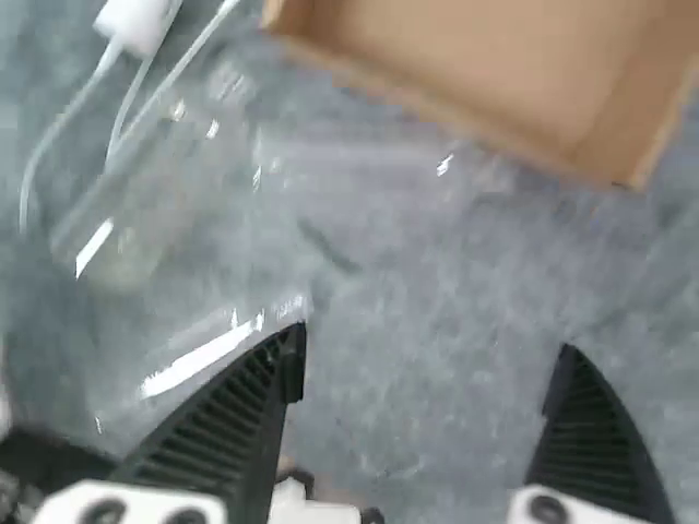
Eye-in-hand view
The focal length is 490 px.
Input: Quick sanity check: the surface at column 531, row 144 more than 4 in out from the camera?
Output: Yep
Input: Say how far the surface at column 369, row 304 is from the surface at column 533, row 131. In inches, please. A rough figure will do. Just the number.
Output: 5
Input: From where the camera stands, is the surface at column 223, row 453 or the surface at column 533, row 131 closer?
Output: surface at column 223, row 453
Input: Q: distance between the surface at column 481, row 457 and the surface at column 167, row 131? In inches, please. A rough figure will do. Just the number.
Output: 9
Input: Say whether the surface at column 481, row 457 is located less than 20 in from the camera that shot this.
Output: Yep
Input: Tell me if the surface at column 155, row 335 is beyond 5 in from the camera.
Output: Yep
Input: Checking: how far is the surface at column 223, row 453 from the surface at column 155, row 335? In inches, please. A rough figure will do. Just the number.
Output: 7
